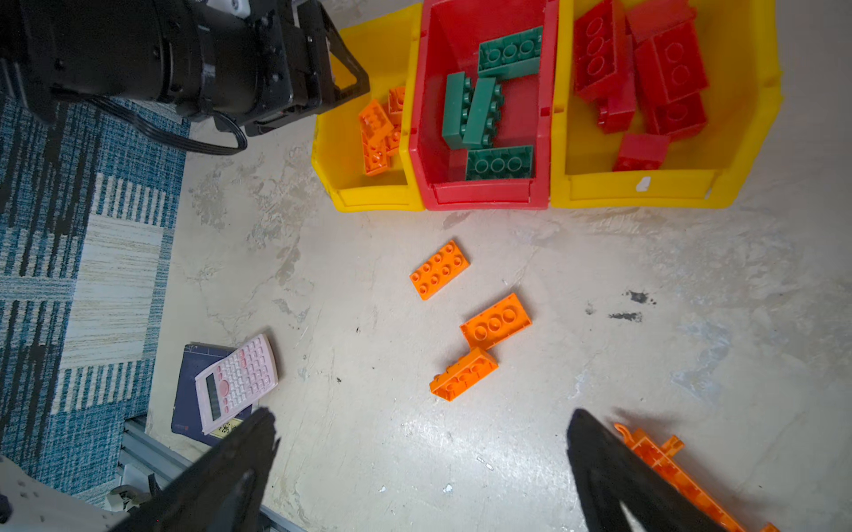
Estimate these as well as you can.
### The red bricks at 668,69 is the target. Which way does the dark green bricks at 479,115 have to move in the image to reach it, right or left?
right

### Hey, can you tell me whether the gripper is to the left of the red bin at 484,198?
yes

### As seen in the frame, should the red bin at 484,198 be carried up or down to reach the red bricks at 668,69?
up

